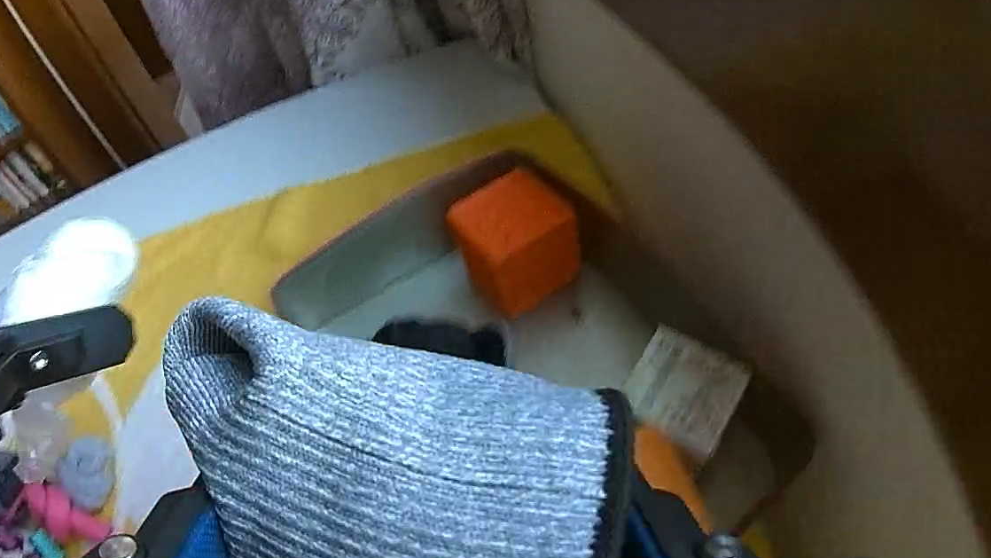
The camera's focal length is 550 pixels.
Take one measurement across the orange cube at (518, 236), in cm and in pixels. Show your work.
Real span: about 7.2 cm
Opposite edges: (488, 183), (550, 294)
Span in the image = sqrt((550 - 488)^2 + (294 - 183)^2) = 127 px
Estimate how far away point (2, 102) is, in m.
1.129
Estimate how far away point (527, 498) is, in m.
0.080
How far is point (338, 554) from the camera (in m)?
0.083
